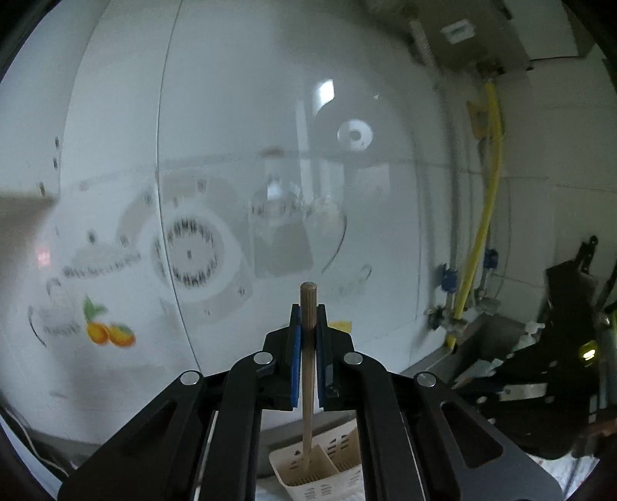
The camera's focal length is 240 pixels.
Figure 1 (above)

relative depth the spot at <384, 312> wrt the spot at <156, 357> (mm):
123
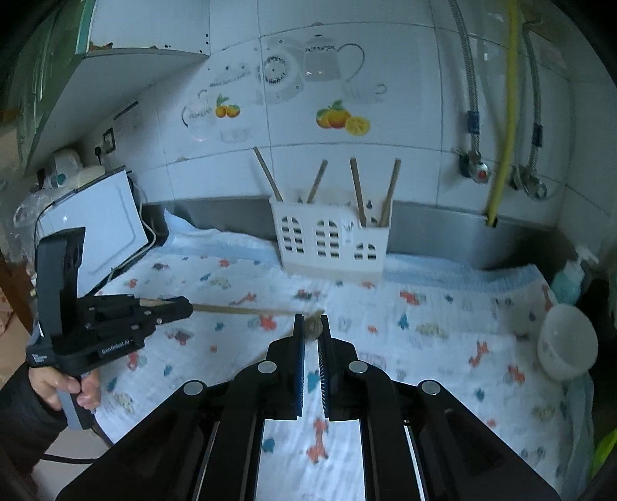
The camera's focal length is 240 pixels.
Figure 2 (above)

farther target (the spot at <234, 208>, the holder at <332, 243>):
spot at <234, 208>
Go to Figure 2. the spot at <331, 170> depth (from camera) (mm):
431
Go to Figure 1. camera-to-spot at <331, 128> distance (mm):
247
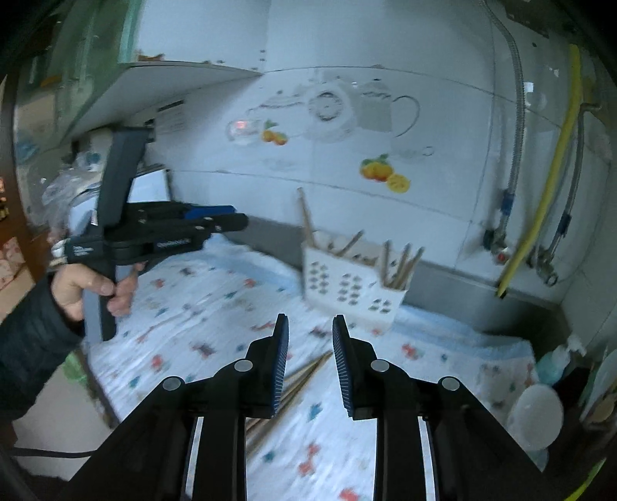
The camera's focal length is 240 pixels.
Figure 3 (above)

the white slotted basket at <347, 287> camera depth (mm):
412
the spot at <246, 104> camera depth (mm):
439
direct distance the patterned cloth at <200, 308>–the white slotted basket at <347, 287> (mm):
304
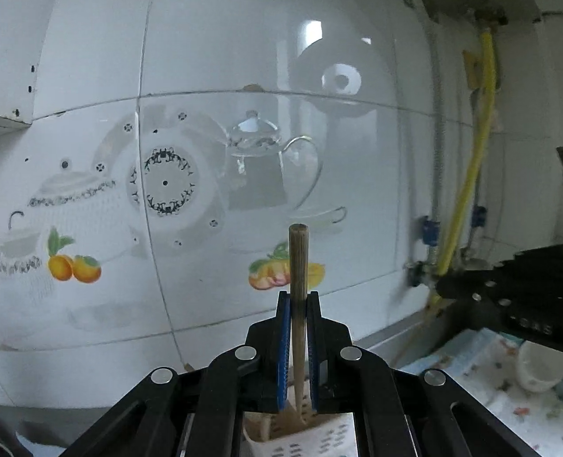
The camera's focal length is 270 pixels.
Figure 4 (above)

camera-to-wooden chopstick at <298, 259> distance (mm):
110
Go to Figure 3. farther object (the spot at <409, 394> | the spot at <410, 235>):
spot at <410, 235>
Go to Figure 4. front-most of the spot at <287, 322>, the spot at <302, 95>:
spot at <287, 322>
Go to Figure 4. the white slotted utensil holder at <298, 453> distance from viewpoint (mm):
241
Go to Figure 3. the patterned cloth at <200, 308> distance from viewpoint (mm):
460
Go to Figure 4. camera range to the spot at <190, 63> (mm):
222
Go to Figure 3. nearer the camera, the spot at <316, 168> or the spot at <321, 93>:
spot at <321, 93>
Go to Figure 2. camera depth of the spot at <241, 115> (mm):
409
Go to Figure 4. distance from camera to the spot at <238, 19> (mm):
226
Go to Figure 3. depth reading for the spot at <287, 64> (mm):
354
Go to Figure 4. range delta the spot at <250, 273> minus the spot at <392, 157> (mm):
-47
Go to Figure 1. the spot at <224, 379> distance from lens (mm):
69
